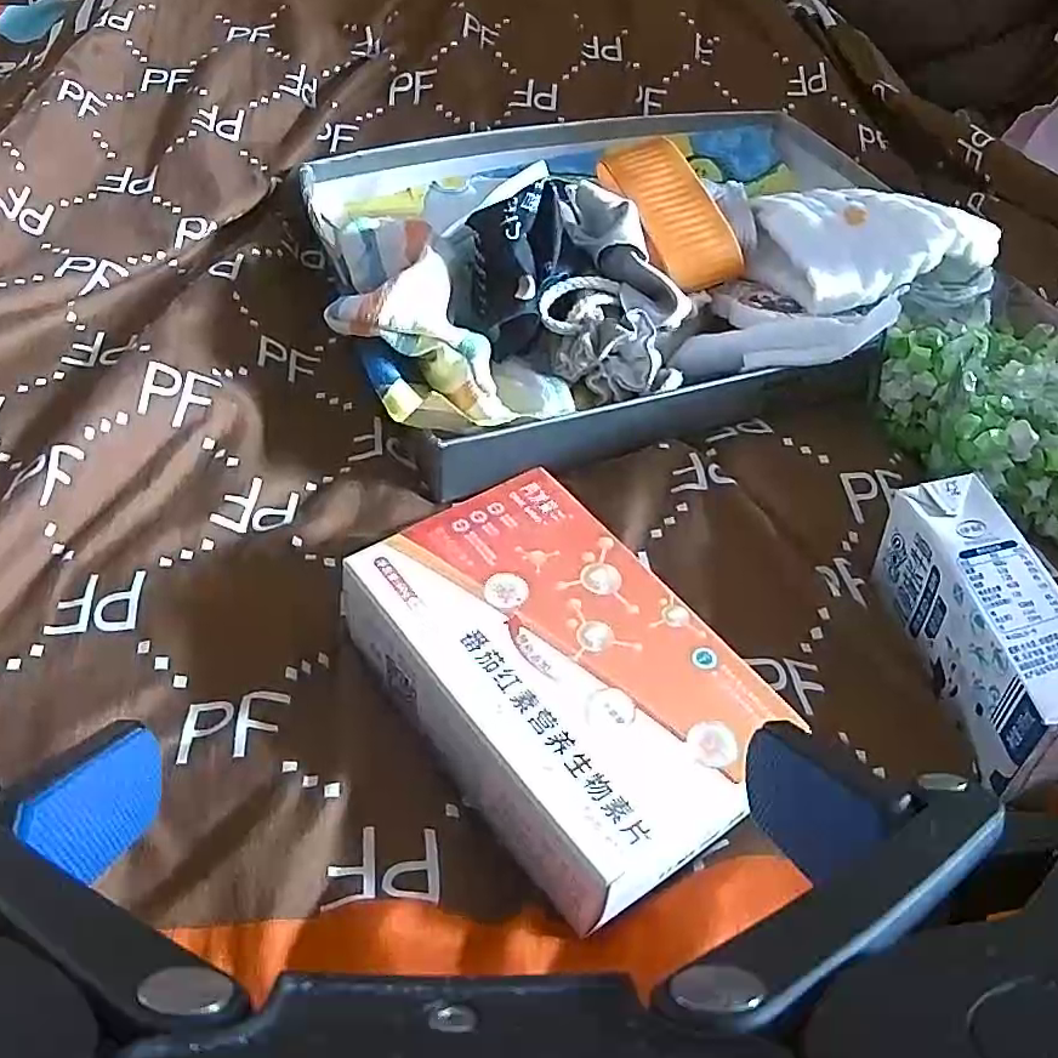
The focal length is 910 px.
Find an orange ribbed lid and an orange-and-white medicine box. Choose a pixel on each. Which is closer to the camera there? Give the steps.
Orange ribbed lid: at (688, 235), depth ~ 42.1 cm
Orange-and-white medicine box: at (574, 695), depth ~ 24.9 cm
Compare the depths: 24.9 < 42.1
Closer to the camera: orange-and-white medicine box
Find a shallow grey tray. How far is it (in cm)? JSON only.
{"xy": [459, 466], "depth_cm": 37.4}
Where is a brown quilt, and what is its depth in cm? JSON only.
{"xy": [15, 449], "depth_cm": 33.4}
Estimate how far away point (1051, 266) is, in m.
0.461
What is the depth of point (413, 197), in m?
0.545
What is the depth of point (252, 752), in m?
0.258
